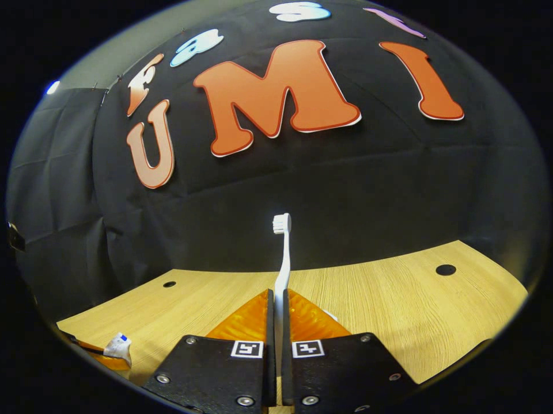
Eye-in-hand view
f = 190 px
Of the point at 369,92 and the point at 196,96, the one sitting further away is the point at 196,96.
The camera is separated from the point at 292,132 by 0.380 meters.
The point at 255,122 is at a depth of 0.388 meters.
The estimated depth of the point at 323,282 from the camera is 0.432 meters.
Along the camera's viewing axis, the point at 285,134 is 0.386 meters out.
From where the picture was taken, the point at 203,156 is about 0.461 meters away.
